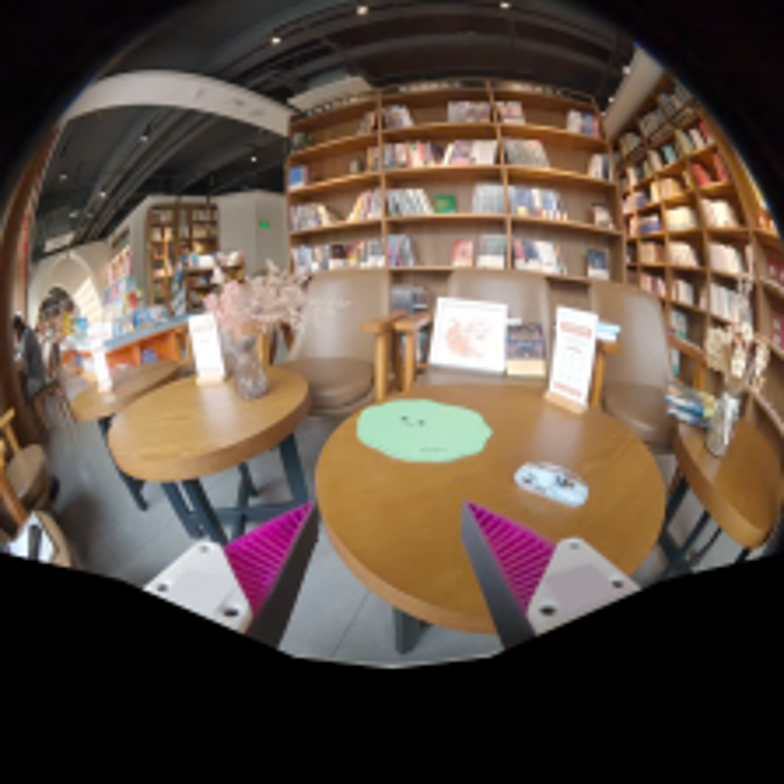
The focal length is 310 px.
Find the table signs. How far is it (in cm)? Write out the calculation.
Pixel: (470, 337)
Opposite edges: (431, 331), (504, 339)
Apparent size = sqrt((504 - 431)**2 + (339 - 331)**2) = 73 px
True size ~ 30.0 cm
Distance = focal length * true size / apparent size = 310 * 30.0 / 73 = 127.4 cm
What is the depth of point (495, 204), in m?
1.734
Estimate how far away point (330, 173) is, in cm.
210.6
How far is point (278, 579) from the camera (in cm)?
8.6
